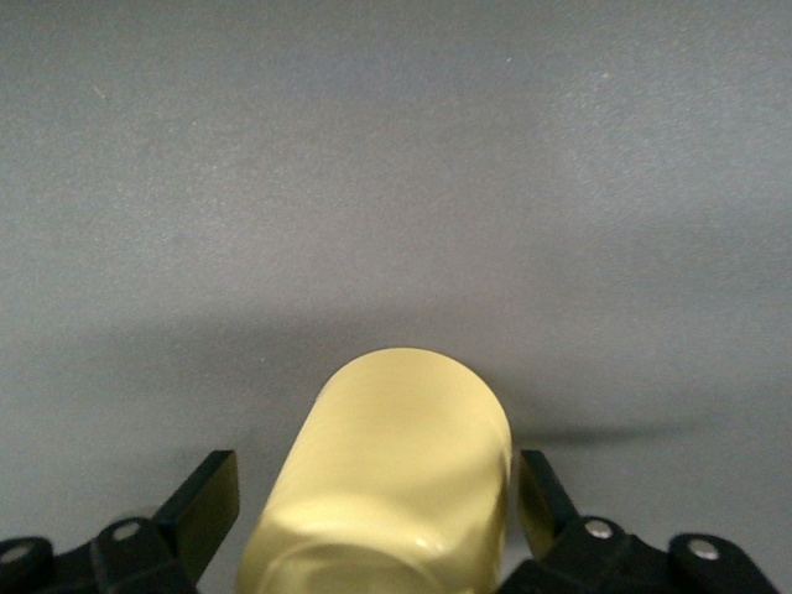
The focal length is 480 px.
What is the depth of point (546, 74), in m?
0.154
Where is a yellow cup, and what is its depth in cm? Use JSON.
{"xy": [386, 504], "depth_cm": 9.9}
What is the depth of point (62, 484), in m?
0.197
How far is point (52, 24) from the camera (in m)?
0.167
